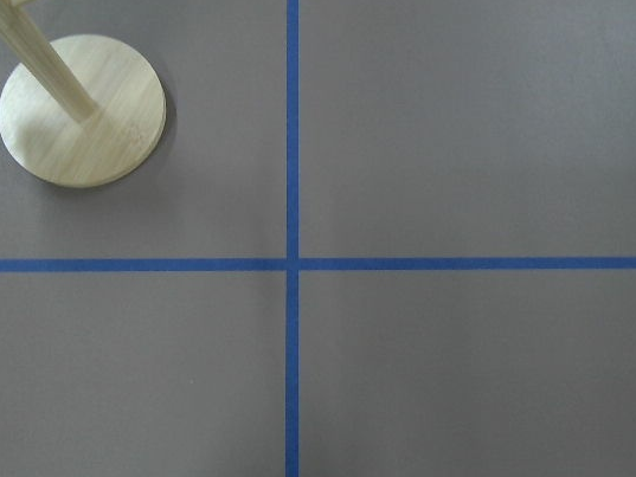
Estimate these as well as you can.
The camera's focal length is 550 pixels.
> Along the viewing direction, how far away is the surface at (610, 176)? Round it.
The surface at (610, 176) has a depth from the camera of 0.46 m.
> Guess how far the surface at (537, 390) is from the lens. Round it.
The surface at (537, 390) appears at a camera distance of 0.41 m.
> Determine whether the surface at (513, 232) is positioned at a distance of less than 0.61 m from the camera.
yes
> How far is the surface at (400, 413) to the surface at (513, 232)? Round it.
Measured in 3D, the distance from the surface at (400, 413) to the surface at (513, 232) is 0.17 m.
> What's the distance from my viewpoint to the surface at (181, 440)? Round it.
Seen from the camera, the surface at (181, 440) lies at a depth of 0.40 m.
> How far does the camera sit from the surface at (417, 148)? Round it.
The distance between the lens and the surface at (417, 148) is 0.46 m.
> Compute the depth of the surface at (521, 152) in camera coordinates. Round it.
The surface at (521, 152) is at a depth of 0.46 m.
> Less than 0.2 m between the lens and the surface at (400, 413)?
no
